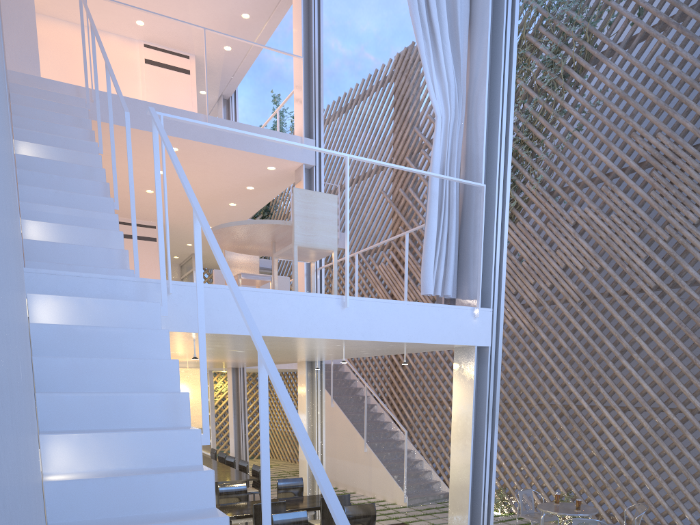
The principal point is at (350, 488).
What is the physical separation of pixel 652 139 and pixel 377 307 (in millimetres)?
2601

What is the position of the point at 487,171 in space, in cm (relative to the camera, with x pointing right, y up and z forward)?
(60, 139, 247)

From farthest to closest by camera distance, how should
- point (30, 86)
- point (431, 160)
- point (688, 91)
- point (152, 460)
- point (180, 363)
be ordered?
point (180, 363)
point (688, 91)
point (30, 86)
point (431, 160)
point (152, 460)

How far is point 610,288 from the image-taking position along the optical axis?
12.5 feet

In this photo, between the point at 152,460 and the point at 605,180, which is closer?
the point at 152,460

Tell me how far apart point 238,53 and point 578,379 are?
3825 mm

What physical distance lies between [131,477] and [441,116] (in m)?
2.11

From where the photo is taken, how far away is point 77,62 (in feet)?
14.1

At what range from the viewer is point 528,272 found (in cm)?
435

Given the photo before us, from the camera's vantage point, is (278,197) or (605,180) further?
(278,197)

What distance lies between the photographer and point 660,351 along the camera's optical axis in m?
4.84

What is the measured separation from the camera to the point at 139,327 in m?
1.74

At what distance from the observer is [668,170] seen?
11.3 ft

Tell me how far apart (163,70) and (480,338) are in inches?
157

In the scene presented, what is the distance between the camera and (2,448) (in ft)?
0.67

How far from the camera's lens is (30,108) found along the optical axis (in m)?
2.82

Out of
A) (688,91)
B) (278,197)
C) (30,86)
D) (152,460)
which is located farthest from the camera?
(278,197)

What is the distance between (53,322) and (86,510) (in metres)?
0.72

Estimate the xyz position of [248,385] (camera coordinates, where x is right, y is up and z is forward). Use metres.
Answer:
(-1.44, 1.46, 7.95)

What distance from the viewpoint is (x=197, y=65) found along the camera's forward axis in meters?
4.80

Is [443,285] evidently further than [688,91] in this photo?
No

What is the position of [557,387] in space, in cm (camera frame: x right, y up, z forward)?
(156, 76, 422)

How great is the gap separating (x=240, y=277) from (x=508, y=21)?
1570 mm
